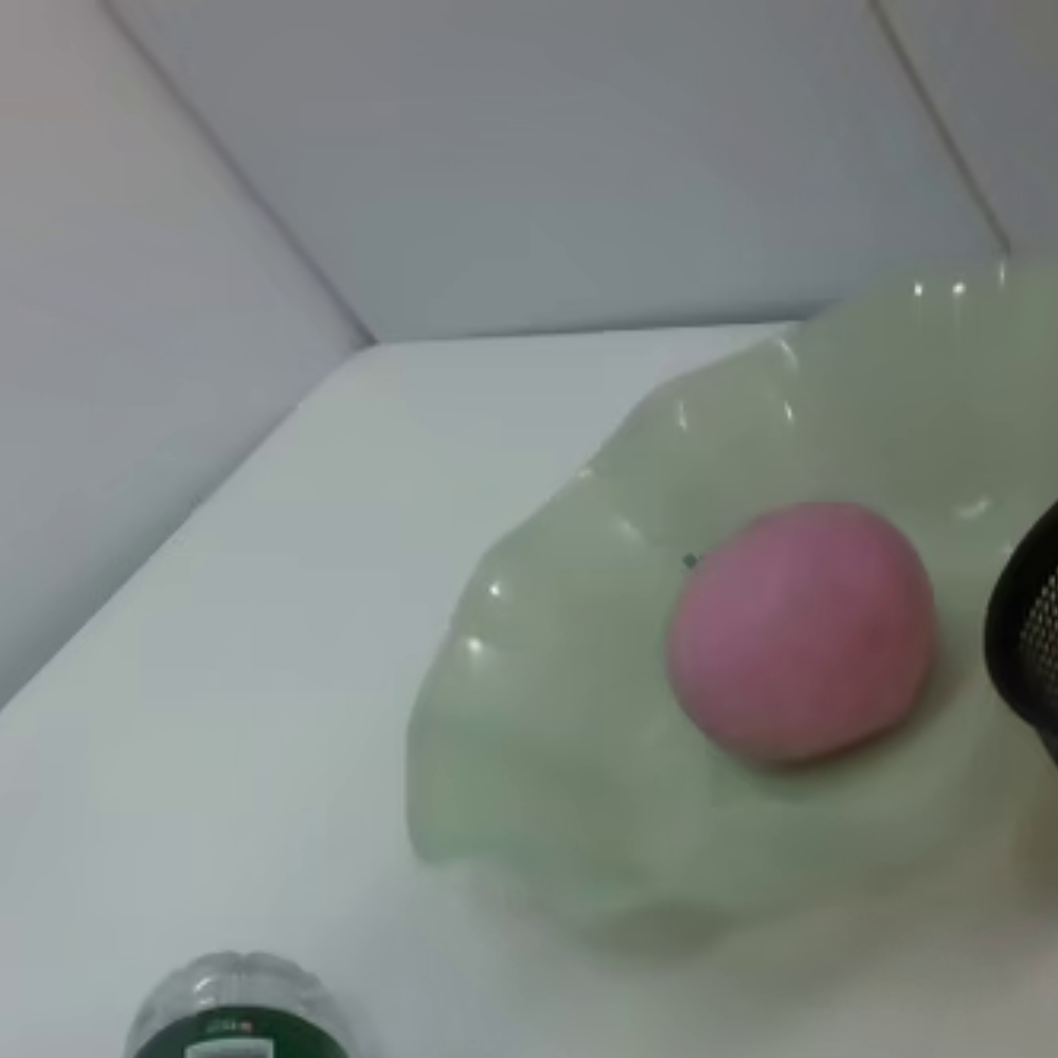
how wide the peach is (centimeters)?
6.6 cm
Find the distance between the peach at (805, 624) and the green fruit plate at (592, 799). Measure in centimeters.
8.5 cm
